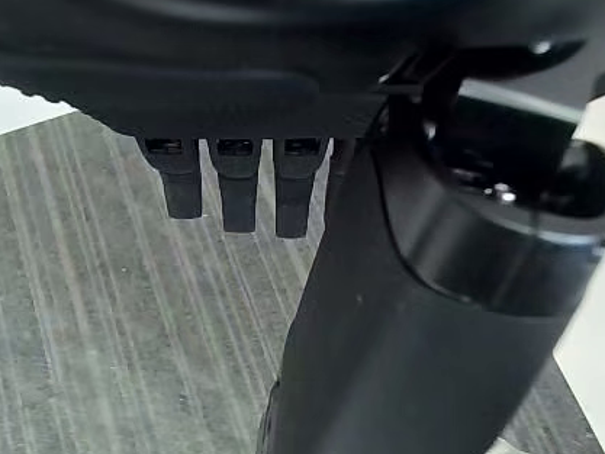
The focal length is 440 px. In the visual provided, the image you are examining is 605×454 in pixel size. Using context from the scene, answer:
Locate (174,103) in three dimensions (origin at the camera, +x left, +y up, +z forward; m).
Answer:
(0.020, 0.019, 0.066)

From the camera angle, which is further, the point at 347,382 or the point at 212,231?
the point at 212,231

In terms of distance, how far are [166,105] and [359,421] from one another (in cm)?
5.9

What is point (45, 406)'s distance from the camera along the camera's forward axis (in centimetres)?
53.9

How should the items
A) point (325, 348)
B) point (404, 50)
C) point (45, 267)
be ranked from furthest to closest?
point (45, 267) → point (325, 348) → point (404, 50)

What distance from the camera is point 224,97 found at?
6.4 centimetres

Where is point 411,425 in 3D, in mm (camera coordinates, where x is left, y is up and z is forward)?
(-17, -31, 71)

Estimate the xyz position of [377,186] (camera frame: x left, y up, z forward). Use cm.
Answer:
(-1.0, 0.6, 6.2)

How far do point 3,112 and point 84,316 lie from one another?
314mm

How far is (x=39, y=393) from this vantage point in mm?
541

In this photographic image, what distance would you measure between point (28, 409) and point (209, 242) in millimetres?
308

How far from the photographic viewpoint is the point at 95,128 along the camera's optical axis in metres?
0.637

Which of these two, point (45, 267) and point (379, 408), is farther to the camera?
point (45, 267)

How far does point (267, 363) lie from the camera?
57.7 cm

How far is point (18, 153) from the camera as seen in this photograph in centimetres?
61.7

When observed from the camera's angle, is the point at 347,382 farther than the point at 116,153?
No

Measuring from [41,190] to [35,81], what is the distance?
2.114ft

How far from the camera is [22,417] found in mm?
533

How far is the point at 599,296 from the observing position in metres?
0.471

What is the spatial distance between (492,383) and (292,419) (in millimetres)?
38

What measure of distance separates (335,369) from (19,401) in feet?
2.040

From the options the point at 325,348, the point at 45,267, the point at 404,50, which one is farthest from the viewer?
the point at 45,267

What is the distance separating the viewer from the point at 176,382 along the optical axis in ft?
1.840
